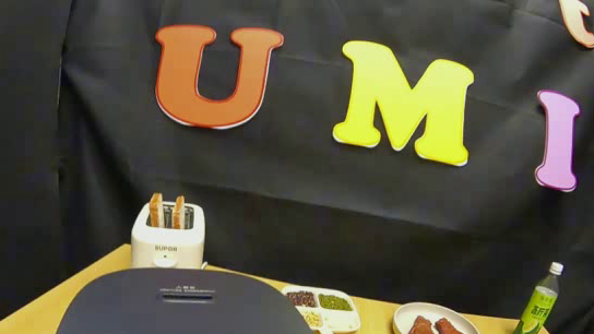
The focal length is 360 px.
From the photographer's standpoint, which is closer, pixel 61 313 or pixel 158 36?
pixel 61 313

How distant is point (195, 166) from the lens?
79.2cm

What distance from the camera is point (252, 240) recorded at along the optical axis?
0.80m

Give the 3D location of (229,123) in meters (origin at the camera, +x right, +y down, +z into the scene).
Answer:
(-0.150, -0.115, 0.787)

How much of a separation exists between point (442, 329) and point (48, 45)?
1171mm

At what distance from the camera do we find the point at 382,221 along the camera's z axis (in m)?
0.80

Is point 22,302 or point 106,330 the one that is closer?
point 106,330

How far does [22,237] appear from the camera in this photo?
0.67 m

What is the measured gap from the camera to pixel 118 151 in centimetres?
79.0

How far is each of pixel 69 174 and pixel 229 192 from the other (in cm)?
45.2

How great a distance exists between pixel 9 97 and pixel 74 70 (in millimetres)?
207

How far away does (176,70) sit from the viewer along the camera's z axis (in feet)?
2.56

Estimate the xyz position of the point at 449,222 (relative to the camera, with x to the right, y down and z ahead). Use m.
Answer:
(0.380, 0.136, 0.793)

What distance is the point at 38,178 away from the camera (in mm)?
713

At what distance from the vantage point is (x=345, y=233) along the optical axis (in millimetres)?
798

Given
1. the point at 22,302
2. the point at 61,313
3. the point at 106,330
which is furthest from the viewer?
the point at 22,302

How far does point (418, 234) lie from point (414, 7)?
0.63 meters
